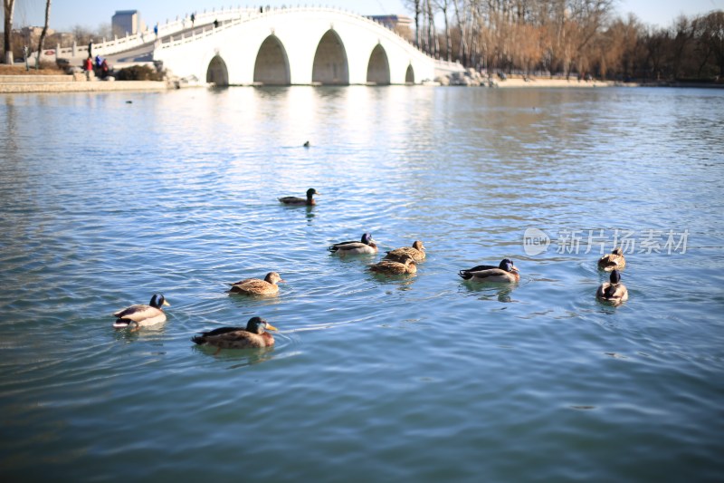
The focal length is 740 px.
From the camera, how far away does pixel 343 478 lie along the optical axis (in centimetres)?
437

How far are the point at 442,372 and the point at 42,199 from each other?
9.26 metres

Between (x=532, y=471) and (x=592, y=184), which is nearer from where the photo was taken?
(x=532, y=471)

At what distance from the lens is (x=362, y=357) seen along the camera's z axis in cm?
614

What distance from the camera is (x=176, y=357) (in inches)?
237

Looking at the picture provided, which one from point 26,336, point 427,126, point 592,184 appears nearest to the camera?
point 26,336

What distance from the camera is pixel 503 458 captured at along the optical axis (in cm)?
462

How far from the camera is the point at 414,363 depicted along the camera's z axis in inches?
237

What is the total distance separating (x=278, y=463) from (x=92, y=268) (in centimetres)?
501

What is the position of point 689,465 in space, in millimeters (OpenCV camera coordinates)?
(2005, 1370, 4531)

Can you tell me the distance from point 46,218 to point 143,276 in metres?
3.73

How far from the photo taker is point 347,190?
14453mm

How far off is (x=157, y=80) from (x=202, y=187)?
3722 centimetres

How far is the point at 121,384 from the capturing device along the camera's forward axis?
217 inches

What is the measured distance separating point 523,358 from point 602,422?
1.17 meters

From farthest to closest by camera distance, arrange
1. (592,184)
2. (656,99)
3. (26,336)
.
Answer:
(656,99)
(592,184)
(26,336)

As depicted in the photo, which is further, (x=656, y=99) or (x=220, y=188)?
(x=656, y=99)

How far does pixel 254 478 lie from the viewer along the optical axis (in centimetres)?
434

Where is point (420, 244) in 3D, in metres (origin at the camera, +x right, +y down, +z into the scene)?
(0.73, 0.03, 9.24)

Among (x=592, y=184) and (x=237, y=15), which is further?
(x=237, y=15)

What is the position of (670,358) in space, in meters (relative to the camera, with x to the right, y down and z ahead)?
(2.57, 0.97, 6.17)

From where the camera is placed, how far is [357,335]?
6629 millimetres

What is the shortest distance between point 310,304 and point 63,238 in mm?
4410
